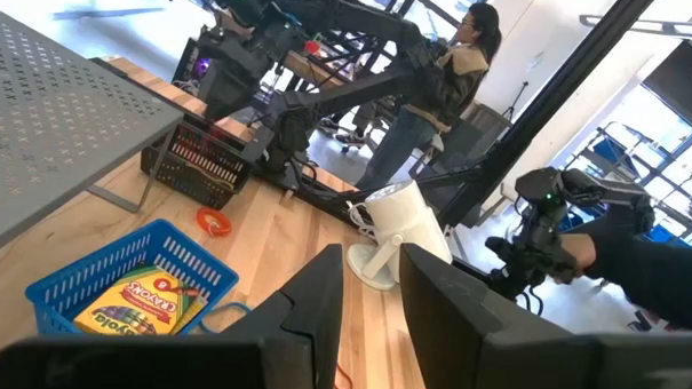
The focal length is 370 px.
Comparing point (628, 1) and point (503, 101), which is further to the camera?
point (503, 101)

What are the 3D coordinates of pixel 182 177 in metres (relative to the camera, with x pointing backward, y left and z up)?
(-0.541, 0.241, 0.024)

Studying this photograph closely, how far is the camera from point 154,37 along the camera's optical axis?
313.2 centimetres

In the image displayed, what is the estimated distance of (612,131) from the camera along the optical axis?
4.138 metres

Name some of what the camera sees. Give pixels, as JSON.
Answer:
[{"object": "person", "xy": [464, 64]}]

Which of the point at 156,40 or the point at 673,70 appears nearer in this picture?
the point at 156,40

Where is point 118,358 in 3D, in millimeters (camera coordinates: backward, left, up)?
(-34, 22, -16)

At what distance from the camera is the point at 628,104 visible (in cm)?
403.6

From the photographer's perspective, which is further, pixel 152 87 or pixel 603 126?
pixel 603 126

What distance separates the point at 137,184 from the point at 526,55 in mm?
4673

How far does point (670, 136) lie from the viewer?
405.1 cm

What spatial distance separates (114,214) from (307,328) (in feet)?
1.570

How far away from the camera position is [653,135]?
4078mm

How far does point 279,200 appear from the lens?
0.690 meters

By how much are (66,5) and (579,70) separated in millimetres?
3413

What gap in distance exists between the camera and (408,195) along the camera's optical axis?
1.926ft

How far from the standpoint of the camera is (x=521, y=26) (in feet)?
13.448

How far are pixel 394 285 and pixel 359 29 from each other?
0.443 metres
